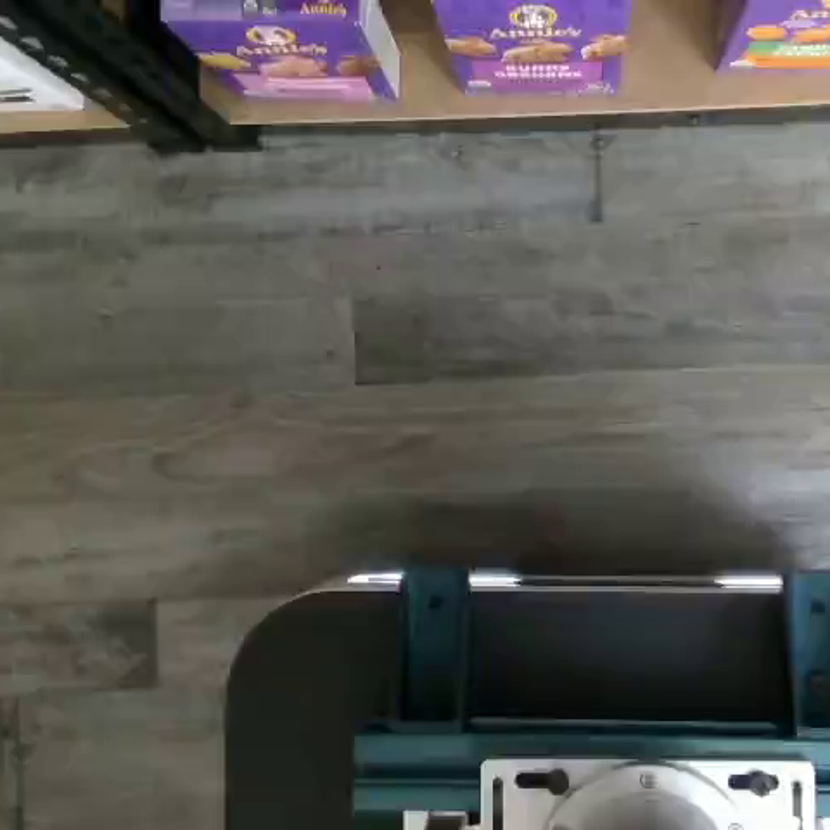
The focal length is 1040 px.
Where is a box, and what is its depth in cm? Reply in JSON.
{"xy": [562, 47], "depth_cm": 80.9}
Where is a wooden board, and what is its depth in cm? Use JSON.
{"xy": [675, 33], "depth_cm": 91.5}
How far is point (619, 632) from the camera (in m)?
0.657
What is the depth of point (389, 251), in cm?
99.5
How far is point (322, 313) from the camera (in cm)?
99.6
